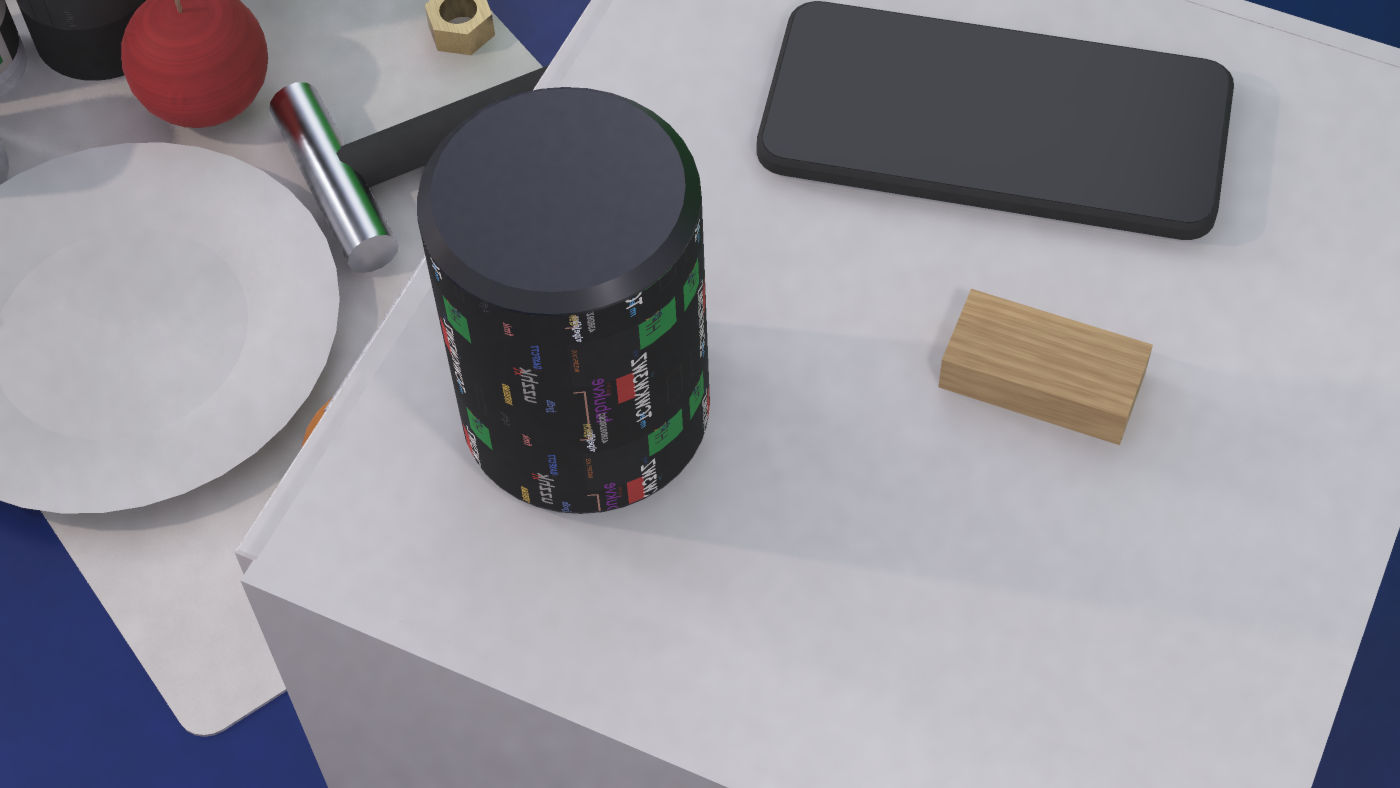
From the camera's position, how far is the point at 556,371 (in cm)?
58.5

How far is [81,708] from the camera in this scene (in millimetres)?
998

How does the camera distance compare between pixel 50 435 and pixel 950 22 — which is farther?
pixel 50 435

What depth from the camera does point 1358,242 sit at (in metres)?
0.70

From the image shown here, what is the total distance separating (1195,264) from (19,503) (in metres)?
0.58

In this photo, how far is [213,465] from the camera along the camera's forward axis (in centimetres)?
104.5

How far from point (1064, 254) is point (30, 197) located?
0.63 m

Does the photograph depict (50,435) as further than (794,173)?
Yes

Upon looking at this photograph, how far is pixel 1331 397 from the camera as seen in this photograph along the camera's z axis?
66.8cm

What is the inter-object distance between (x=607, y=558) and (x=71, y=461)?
489 mm

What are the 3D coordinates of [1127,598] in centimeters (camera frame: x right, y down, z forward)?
(12.1, 5.8, 63.4)

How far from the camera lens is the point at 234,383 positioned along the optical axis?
3.539ft

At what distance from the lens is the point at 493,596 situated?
640 mm

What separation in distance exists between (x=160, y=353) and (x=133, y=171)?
0.358 feet

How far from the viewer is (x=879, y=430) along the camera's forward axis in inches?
26.22

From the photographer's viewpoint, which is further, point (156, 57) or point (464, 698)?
point (156, 57)

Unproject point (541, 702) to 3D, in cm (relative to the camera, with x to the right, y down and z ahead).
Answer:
(-4.4, 8.5, 62.1)
